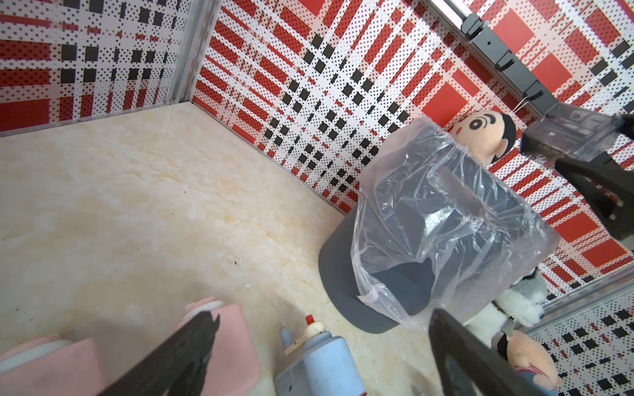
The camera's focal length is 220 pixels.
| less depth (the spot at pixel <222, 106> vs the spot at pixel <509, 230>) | the spot at pixel <509, 230> |
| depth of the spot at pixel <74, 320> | 19.5cm |
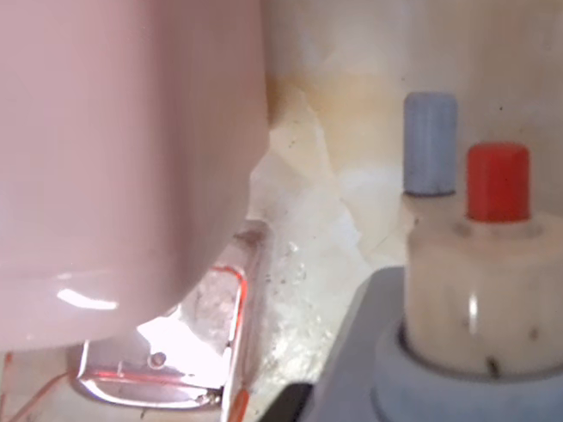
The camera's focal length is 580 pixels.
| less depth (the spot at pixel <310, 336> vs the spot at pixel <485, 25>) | the spot at pixel <485, 25> |
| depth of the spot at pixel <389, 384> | 7.6cm |
